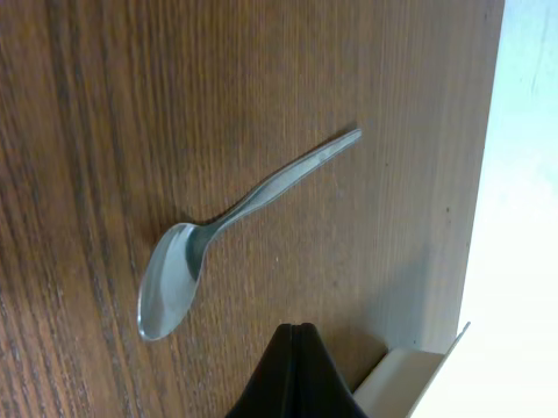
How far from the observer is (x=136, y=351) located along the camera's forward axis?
12.1 centimetres

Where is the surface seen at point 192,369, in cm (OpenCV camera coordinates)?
(-3.2, 5.9, 14.0)

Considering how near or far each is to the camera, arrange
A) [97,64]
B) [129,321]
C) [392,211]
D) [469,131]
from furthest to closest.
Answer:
1. [469,131]
2. [392,211]
3. [129,321]
4. [97,64]

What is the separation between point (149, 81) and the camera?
0.11 meters

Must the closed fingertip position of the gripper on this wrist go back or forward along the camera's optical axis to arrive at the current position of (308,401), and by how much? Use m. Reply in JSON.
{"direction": "back", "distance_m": 0.037}

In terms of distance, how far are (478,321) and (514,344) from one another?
45 millimetres

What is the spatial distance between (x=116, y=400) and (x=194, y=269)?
4.6cm

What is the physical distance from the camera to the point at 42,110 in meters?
0.09

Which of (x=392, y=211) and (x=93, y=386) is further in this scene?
(x=392, y=211)

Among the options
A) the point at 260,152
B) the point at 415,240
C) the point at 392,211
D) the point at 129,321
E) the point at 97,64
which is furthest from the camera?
the point at 415,240

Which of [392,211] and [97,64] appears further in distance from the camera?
[392,211]

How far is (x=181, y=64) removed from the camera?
0.375 feet

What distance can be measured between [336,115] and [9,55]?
12.8 centimetres

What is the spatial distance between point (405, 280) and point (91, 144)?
0.25 m

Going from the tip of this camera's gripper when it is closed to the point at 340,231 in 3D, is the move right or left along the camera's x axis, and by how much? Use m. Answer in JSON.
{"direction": "right", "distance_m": 0.028}

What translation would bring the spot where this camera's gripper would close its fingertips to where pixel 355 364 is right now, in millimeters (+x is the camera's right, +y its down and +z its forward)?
(46, 69, 152)

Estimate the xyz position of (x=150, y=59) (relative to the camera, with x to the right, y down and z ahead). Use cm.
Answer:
(-3.6, -4.2, 10.7)

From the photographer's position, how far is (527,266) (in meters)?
0.40

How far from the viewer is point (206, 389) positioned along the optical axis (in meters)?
0.15

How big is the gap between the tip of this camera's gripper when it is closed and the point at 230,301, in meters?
0.06

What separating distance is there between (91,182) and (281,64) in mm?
82

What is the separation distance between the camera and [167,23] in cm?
10.8

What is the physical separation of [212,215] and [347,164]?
0.284 ft

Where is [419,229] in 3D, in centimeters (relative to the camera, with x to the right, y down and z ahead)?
(10.9, 1.6, 28.9)

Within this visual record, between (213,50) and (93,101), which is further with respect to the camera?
(213,50)

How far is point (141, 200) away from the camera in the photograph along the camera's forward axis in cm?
11.3

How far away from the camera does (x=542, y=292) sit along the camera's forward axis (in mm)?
395
